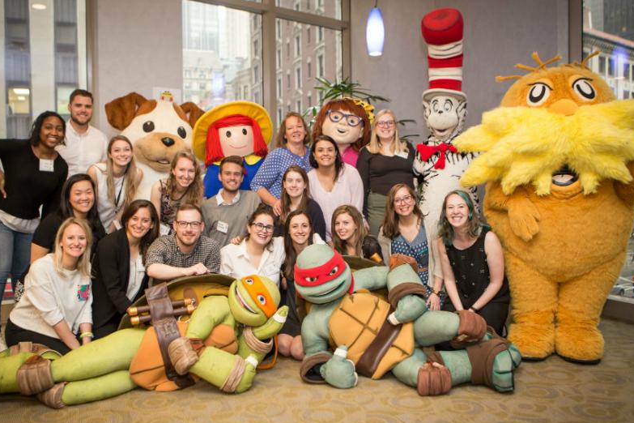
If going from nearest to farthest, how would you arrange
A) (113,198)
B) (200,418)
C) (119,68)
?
(200,418) → (113,198) → (119,68)

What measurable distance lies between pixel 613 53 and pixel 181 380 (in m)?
3.91

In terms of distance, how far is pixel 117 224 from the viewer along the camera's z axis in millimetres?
3085

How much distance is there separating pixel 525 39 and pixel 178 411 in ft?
12.9

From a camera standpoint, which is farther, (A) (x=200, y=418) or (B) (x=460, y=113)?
(B) (x=460, y=113)

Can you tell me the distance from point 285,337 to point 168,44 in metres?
2.61

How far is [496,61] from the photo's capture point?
4.77m

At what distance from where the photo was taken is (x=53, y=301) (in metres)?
2.53

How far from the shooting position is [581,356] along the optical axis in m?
2.80

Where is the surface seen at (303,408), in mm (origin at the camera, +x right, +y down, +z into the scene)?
(-58, 826, 2239)

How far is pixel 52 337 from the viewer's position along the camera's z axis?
257 centimetres

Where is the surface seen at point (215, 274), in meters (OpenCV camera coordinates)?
(-0.51, 0.31, 2.67)

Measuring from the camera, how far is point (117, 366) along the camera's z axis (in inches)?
92.4

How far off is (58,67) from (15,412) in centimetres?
294

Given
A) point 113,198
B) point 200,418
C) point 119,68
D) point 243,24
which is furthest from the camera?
point 243,24

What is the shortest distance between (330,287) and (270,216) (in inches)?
22.5

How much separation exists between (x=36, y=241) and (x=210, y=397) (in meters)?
1.30

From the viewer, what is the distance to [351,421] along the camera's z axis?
2.11 m

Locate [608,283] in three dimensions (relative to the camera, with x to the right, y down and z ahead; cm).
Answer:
(155, 38, 294)

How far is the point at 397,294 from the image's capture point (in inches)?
99.3

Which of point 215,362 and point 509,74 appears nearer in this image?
point 215,362

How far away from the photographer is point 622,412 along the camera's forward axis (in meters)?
2.23

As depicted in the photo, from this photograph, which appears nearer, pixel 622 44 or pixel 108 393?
pixel 108 393
